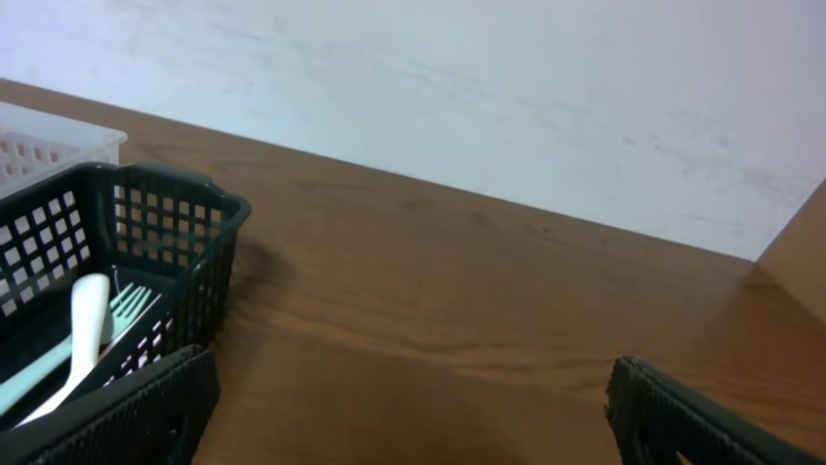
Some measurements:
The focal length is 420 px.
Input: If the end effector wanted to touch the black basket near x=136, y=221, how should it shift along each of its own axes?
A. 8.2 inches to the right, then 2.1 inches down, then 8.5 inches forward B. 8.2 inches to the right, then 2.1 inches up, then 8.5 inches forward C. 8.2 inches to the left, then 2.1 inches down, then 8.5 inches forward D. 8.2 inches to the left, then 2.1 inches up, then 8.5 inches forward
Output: C
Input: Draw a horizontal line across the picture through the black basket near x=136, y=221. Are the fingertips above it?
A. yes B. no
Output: B
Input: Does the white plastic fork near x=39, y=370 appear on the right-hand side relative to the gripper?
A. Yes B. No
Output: B
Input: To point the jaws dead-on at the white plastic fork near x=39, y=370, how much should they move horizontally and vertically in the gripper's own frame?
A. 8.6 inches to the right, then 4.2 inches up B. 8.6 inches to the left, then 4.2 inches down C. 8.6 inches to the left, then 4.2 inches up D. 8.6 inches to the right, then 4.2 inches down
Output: B
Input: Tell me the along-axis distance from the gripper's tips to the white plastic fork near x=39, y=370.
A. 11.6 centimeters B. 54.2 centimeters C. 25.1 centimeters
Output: A
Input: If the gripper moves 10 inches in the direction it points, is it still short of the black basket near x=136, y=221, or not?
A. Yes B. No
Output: B
